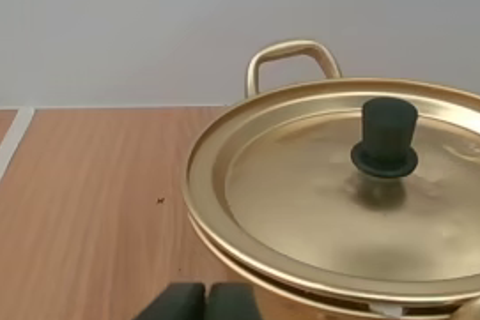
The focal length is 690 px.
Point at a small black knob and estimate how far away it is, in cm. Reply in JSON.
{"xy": [385, 156], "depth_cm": 27.7}
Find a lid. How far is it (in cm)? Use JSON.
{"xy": [408, 193], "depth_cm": 27.0}
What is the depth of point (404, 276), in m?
0.234
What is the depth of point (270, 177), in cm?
28.9
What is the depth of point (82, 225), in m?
0.375
